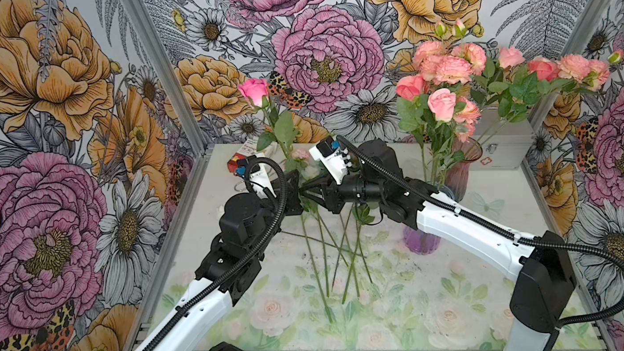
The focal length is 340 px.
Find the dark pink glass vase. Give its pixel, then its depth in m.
(458, 172), 0.982 m
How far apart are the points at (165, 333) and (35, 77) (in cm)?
52.8
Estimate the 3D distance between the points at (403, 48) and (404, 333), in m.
0.783
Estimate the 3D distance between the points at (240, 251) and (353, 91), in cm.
70.0
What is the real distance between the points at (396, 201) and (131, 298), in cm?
76.3
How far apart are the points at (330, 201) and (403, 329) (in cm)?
40.0
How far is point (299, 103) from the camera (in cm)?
113.8
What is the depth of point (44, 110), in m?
0.628
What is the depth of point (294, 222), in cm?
102.3
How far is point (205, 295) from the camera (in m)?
0.493
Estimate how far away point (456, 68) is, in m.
0.664
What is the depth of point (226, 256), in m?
0.566
